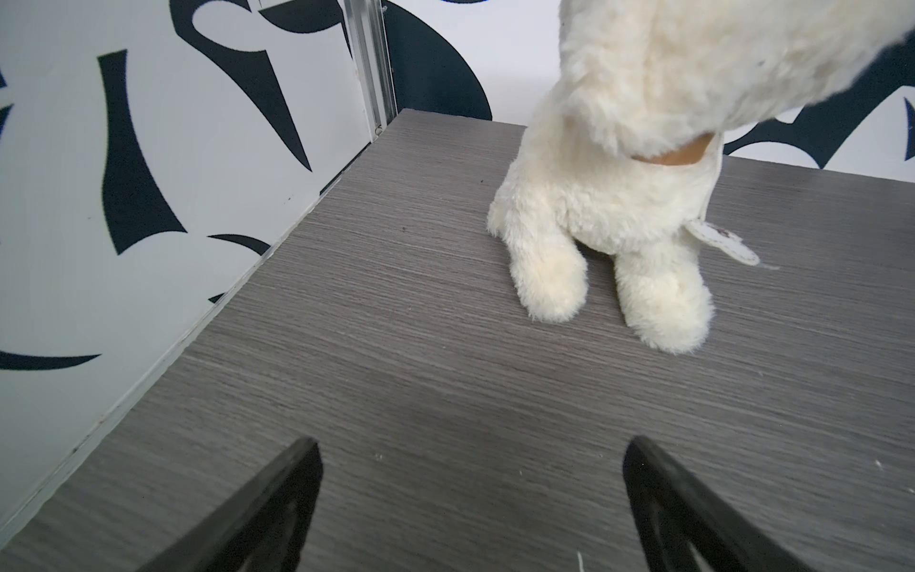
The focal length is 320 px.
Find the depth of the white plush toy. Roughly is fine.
9 centimetres

